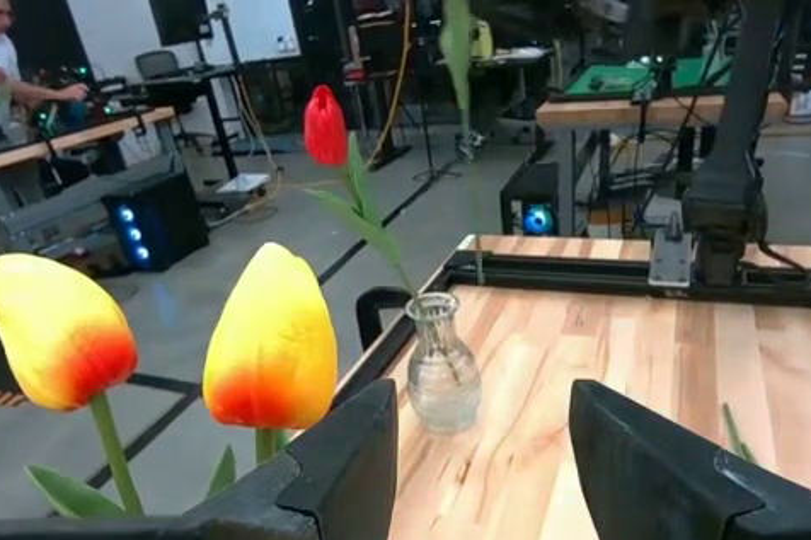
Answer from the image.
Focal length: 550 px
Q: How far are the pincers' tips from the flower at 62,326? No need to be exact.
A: Something like 0.11 metres.
